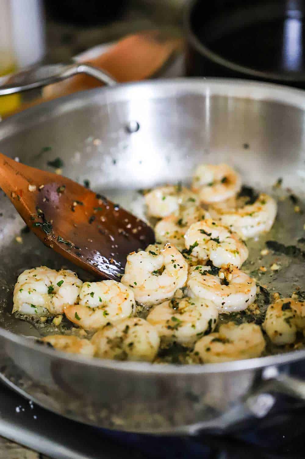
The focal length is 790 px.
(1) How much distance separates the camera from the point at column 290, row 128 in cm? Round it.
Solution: 69 centimeters
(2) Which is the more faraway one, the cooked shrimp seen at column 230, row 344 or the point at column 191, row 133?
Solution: The point at column 191, row 133
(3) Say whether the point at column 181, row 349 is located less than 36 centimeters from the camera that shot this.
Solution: No
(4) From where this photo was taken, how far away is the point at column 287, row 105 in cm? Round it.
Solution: 68 centimeters
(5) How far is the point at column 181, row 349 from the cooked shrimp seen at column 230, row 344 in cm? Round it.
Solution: 4 centimeters
